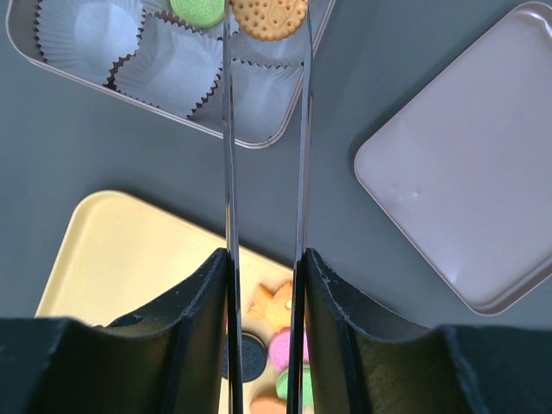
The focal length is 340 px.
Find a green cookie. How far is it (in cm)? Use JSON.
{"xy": [198, 17], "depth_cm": 24.3}
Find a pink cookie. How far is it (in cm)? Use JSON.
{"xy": [279, 348], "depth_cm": 28.8}
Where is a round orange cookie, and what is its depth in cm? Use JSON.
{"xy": [272, 21], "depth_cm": 16.0}
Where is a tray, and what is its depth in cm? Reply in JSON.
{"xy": [457, 168], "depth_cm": 27.1}
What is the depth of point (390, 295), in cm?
28.9
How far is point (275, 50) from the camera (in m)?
0.248
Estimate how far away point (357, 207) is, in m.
0.277
